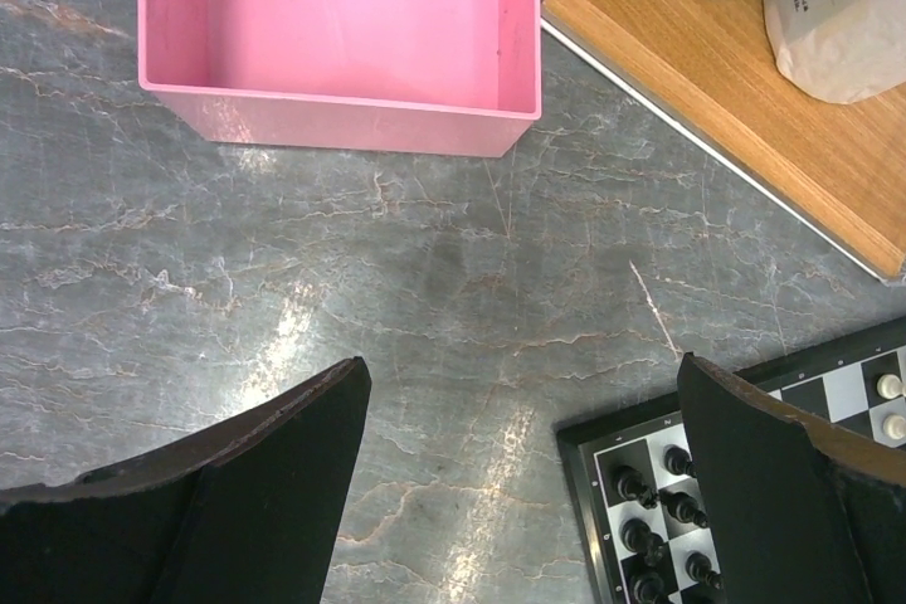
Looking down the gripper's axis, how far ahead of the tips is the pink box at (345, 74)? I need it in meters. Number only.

0.187

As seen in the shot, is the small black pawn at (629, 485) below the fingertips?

yes

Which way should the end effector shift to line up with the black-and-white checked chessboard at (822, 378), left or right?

right

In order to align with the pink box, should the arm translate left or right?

left

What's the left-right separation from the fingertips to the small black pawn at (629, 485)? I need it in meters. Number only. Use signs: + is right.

0.057

